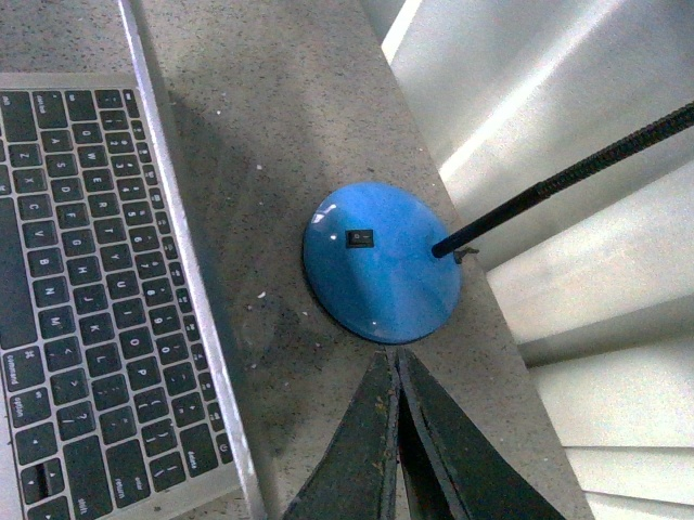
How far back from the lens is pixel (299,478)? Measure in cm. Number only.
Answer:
27.4
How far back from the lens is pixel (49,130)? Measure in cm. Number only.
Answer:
28.8
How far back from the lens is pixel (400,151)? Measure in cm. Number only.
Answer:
42.2
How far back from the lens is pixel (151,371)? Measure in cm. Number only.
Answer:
25.7
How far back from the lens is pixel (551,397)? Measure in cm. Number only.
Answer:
37.0
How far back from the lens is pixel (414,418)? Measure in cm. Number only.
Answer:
7.9
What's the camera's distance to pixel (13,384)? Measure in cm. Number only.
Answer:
22.9
